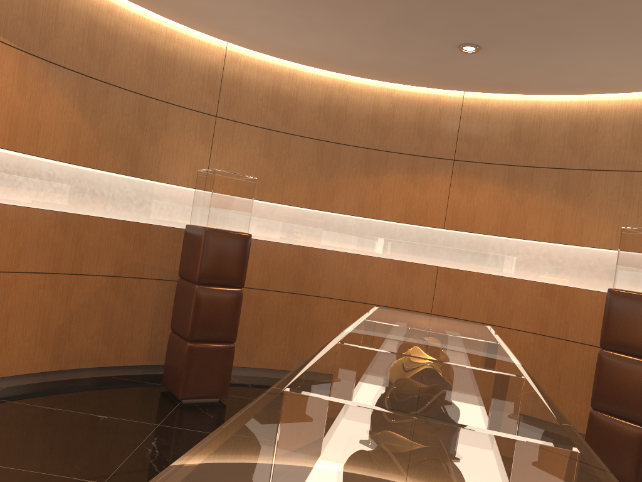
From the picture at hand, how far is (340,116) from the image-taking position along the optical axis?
5.99m

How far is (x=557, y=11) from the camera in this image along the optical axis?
3.79 m

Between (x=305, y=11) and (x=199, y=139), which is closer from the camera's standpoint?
(x=305, y=11)

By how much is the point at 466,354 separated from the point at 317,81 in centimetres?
461

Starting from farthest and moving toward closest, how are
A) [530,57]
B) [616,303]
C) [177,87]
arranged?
[177,87], [530,57], [616,303]

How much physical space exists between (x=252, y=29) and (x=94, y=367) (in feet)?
11.0

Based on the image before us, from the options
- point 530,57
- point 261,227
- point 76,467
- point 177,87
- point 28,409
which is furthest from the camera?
point 261,227

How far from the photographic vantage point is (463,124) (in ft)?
19.5

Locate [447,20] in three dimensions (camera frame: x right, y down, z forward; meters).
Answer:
(0.96, -1.66, 4.19)

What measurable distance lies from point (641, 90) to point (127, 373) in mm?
5424

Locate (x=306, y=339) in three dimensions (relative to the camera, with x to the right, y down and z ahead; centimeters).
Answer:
(-16, 106, 599)

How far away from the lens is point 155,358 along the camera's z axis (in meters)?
5.38

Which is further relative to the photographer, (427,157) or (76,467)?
(427,157)

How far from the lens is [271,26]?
191 inches

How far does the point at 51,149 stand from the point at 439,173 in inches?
148

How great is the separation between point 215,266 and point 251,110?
184 cm

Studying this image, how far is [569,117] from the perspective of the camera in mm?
5540

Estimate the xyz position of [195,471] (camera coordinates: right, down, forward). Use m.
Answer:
(-0.15, 0.28, 0.67)

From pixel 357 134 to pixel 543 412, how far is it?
505cm

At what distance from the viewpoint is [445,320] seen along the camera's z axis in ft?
9.15

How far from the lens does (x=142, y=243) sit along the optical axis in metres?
5.19

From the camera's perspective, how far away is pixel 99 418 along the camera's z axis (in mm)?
4083

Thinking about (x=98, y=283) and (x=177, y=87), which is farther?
(x=177, y=87)
